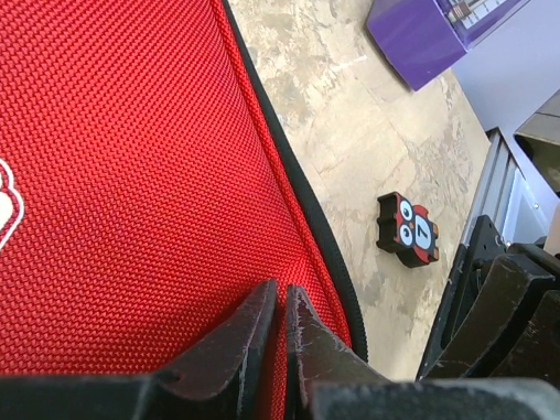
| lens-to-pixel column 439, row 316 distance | 38.1 centimeters |
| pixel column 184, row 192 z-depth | 13.0 centimeters |
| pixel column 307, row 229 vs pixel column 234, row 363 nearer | Pixel column 234, row 363 |
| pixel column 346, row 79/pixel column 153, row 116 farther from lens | Pixel column 346, row 79 |
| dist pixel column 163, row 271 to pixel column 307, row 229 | 6.0 centimeters |
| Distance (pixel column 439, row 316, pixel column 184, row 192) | 32.3 centimeters |
